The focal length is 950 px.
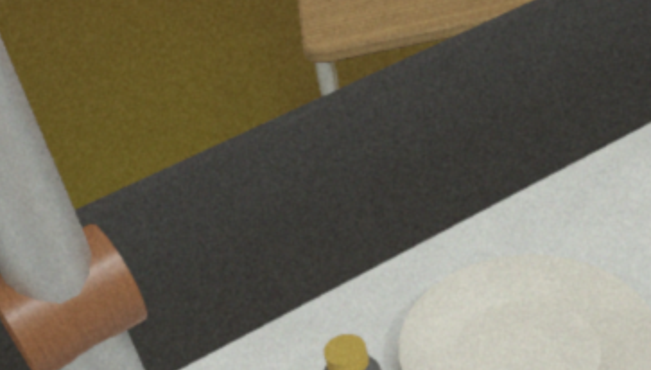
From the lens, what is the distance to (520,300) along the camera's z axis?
0.777 metres

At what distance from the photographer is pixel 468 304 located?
0.778m

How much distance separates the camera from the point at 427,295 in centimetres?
78.3

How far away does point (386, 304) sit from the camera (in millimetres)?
811

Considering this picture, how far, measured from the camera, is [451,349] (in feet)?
2.447

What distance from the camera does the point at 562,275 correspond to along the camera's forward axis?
2.556 ft

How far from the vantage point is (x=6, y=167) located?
505 millimetres

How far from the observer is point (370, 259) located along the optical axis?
1.002 metres

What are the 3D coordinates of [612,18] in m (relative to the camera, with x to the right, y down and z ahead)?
(0.303, -0.174, 1.020)

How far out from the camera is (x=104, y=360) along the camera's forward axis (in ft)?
1.972
